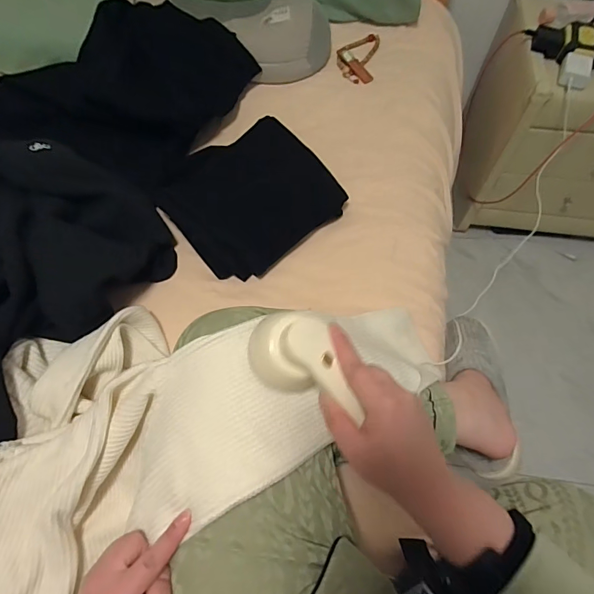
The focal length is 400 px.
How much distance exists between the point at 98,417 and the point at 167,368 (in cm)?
9.6

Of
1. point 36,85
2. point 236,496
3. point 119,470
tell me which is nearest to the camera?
point 236,496

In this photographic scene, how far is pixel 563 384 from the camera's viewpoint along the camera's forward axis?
1062 millimetres

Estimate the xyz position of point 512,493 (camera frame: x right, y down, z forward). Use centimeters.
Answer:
(31.3, 28.6, 58.1)

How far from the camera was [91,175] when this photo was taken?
0.686m

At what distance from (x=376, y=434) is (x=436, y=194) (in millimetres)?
579

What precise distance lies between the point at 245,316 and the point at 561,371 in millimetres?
1010

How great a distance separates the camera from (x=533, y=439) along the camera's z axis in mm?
1034

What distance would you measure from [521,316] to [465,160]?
475mm

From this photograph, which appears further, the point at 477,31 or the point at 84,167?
the point at 477,31

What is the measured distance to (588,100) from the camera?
0.852 m

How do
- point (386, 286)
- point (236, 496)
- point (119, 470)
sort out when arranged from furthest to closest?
point (386, 286), point (119, 470), point (236, 496)

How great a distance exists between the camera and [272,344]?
14.71 inches

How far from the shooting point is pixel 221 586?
0.346 meters

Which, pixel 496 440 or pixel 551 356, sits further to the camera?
pixel 551 356

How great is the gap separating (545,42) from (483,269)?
0.564 meters

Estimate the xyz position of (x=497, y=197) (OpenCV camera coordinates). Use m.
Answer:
(0.531, -0.262, 1.056)

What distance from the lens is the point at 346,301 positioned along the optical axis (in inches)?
25.22

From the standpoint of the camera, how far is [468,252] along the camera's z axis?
49.58 inches

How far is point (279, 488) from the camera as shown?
377mm

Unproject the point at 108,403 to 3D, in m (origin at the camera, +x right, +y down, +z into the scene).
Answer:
(-0.203, 0.115, 0.431)

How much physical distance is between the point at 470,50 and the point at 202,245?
103.5 centimetres

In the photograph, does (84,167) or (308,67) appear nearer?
(84,167)
